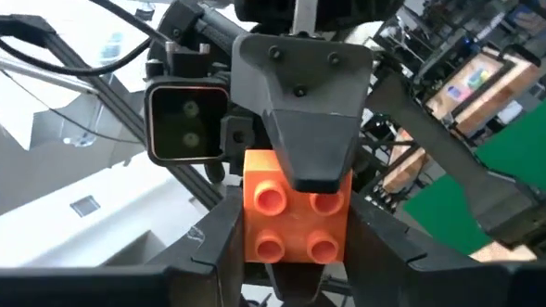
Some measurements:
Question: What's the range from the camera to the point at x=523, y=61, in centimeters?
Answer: 123.4 cm

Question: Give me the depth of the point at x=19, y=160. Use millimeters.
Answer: 2633 mm

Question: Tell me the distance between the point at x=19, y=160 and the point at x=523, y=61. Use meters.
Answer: 3.601 m

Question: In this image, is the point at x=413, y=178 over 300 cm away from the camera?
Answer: No

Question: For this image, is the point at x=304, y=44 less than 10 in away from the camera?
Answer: Yes

